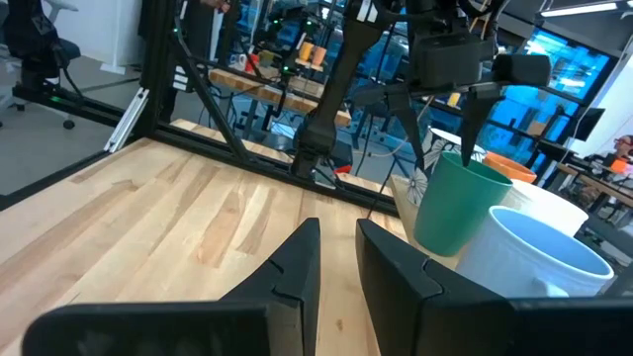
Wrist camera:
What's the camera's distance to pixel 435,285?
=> Pixel 435,285 sits about 2.5 in away.
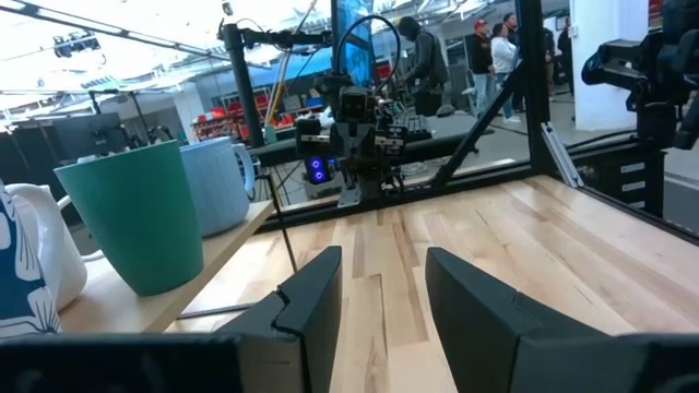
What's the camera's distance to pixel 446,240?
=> Pixel 446,240 sits about 17.8 in away.
